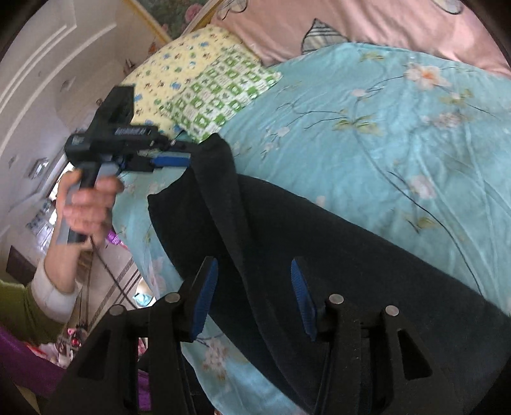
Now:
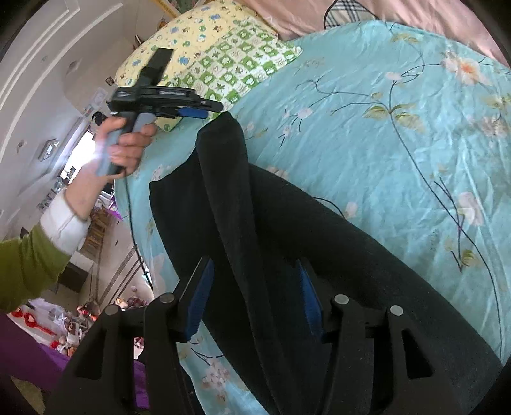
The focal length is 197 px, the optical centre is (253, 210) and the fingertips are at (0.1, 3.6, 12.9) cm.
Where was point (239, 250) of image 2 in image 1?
[236, 244]
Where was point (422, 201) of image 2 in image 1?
[379, 188]
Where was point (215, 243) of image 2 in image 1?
[214, 241]
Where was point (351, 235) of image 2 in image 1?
[329, 221]
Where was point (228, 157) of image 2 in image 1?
[219, 169]
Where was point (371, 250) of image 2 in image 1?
[346, 229]
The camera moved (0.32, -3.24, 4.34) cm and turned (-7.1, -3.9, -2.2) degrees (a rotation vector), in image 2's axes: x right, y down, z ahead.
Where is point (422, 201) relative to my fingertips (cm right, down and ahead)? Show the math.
Same point in image 1: (379, 188)
Lens distortion: too large to triangulate
Estimated depth ≈ 12.2 cm
Right of the camera ≈ 14.5 cm
Down from the camera ≈ -0.7 cm
Offset = (right, down, depth) - fingertips = (14.5, -0.7, 12.2) - (0.1, 3.6, 12.9) = (14.4, -4.3, -0.7) cm
Between the fingers? no
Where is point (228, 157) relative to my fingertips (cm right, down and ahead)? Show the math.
Same point in image 1: (219, 169)
Lens distortion: small
Corrected for the turn = (219, 169) rotated by (7.1, 3.9, 2.2) degrees = (234, 142)
Shift in y = 142 - 157 = -15 px
Pixels from centre = 142 - 210 = -68 px
Depth = (focal length * move down - pixels from centre * move ahead) / shift = (197 * (-3.24) - (-68) * 4.34) / (-15) = (-638.28 - (-295.12)) / (-15) = -343.16 / (-15) = 22.9 cm
Right of the camera ≈ -3.0 cm
Down from the camera ≈ -6.4 cm
Offset = (right, down, depth) - fingertips = (-3.0, -6.4, 22.9) - (0.1, 3.6, 12.9) = (-3.1, -10.0, 10.0) cm
Between the fingers? no
